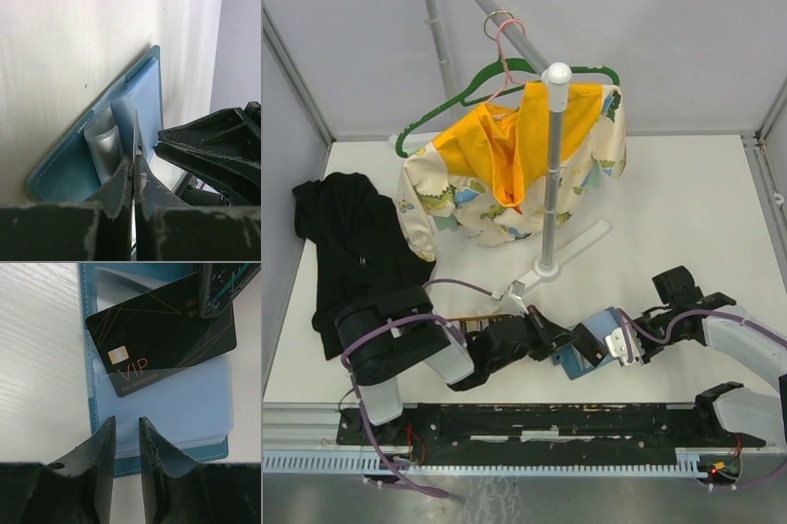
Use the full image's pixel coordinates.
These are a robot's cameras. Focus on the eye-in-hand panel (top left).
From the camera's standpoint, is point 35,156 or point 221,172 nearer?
point 35,156

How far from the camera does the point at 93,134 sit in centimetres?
13.8

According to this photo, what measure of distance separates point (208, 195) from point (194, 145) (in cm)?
21.1

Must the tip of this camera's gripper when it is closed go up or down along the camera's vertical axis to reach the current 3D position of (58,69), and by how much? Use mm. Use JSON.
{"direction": "up", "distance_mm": 49}

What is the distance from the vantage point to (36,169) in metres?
0.114

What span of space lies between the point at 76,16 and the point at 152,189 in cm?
9.7

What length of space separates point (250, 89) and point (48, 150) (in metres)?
0.588

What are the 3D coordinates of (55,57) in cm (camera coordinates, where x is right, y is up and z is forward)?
(-3.7, 3.6, 11.5)

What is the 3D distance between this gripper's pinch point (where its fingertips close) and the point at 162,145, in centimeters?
8.4

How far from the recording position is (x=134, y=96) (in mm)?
166

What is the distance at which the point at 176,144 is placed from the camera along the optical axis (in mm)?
212

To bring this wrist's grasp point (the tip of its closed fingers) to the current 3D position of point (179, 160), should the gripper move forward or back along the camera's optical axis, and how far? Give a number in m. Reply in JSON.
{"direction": "forward", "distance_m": 0.074}

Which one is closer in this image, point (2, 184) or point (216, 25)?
point (2, 184)

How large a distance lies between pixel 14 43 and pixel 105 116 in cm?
7.0

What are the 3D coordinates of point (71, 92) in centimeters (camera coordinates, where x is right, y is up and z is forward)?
(-3.2, 2.1, 12.9)

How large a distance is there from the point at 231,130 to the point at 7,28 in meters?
0.192

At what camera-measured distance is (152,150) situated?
0.747 feet

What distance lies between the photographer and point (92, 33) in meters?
0.137

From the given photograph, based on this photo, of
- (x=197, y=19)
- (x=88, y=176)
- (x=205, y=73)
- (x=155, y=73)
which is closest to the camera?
(x=88, y=176)

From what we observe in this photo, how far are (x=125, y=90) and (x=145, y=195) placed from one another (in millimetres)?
92

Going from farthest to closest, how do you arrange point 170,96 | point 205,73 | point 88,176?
point 205,73 → point 170,96 → point 88,176

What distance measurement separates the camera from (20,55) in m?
0.099

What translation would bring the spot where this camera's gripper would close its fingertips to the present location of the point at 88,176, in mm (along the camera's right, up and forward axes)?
(-29, -11, 2)

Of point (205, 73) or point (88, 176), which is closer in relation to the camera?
point (88, 176)

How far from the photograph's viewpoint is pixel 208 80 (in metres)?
0.491

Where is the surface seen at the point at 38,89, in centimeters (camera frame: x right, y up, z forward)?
(-4.2, 1.9, 11.0)

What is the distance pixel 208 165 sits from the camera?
0.718 ft
